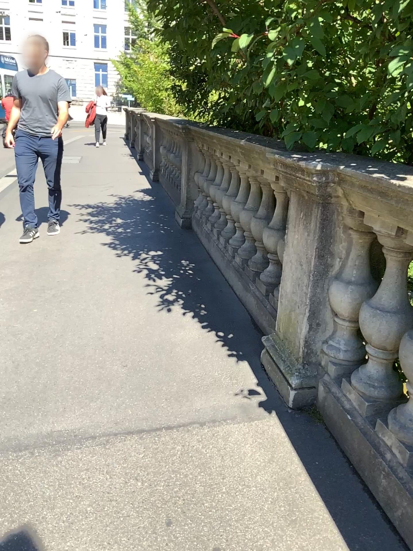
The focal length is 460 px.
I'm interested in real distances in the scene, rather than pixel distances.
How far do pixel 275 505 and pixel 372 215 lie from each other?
40.6 inches

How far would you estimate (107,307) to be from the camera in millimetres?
2977

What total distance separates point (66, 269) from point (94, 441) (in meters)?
2.02

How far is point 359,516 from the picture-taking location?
1503 mm

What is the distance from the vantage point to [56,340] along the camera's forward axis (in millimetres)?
2562

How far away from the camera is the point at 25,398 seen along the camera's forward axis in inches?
81.3

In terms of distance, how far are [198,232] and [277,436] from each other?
3000 mm

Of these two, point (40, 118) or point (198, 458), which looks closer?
point (198, 458)

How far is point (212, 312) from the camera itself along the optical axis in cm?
296

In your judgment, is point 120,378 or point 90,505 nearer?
point 90,505

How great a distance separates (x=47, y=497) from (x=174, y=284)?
1.98m

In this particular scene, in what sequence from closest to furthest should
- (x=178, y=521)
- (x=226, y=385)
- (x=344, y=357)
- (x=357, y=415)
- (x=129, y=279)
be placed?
(x=178, y=521)
(x=357, y=415)
(x=344, y=357)
(x=226, y=385)
(x=129, y=279)

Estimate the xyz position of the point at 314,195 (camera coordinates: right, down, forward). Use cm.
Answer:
(42, -31, 183)

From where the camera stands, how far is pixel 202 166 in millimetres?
4422

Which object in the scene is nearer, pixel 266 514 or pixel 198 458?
pixel 266 514

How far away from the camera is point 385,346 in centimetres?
165

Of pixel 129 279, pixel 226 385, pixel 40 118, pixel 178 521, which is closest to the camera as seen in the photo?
pixel 178 521

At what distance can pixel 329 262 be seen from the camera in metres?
1.88

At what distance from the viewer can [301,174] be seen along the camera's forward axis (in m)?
1.88

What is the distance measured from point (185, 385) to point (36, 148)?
2.96 metres

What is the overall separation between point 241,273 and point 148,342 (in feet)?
2.90

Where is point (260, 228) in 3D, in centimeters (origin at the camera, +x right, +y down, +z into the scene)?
(34, -29, 291)

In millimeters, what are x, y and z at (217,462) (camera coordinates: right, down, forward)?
(37, 707, 1720)
